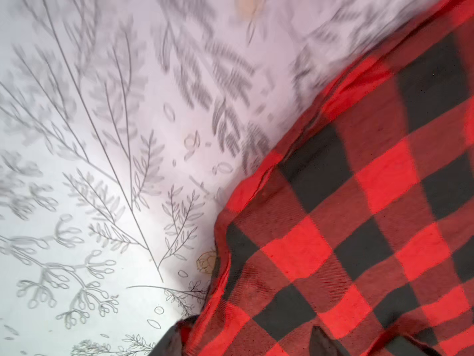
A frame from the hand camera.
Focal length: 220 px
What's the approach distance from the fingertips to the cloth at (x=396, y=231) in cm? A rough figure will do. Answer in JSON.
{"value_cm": 8}

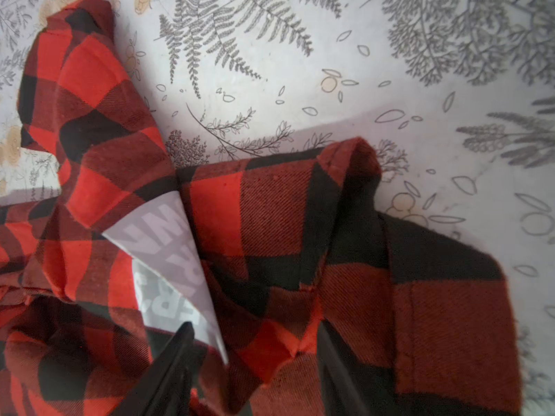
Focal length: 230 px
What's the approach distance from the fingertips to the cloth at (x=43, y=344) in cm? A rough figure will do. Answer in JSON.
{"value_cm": 5}

